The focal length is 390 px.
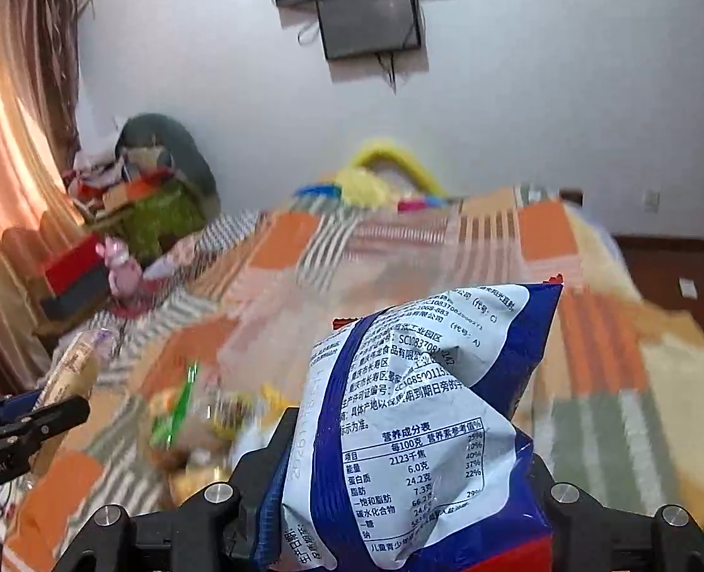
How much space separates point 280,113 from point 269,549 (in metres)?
1.769

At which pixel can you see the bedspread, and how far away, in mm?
(651, 386), 222 mm

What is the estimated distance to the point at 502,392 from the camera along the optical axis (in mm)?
91

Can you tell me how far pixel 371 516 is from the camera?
2.68 inches

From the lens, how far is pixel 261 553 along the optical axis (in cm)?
6.1

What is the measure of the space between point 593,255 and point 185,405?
585 mm

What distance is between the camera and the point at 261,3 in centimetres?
134.0

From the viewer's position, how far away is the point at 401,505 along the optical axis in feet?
0.223

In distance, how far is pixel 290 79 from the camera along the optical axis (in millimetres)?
1507

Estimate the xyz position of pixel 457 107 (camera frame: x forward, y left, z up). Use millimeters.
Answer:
(1417, -408, 730)

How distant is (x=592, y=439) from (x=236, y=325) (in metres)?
0.479

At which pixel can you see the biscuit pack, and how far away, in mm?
(74, 367), 195 mm

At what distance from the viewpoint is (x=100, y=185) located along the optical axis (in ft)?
5.103

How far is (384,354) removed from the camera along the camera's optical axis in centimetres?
8.8

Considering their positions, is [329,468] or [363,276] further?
[363,276]

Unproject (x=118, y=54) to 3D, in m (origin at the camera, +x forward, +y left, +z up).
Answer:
(1.553, 1.283, 1.279)

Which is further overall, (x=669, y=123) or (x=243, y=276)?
(x=669, y=123)

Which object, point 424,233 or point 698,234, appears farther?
point 698,234

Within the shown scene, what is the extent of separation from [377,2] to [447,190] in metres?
0.857
